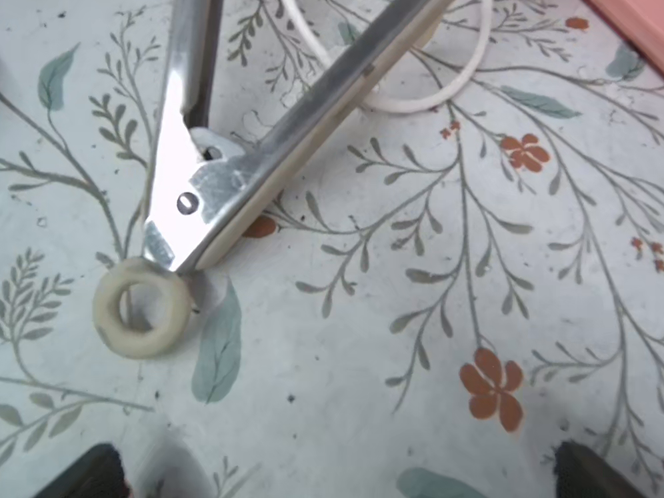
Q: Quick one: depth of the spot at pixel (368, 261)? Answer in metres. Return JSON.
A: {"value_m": 0.133}
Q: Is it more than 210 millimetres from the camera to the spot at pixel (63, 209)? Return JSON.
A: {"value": false}
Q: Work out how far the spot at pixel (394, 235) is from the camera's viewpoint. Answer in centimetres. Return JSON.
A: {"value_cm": 13.6}
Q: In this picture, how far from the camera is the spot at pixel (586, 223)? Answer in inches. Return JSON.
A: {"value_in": 5.5}
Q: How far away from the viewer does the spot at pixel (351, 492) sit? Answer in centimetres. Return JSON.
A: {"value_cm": 11.2}
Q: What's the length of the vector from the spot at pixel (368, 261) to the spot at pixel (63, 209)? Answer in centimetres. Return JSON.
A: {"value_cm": 9.4}
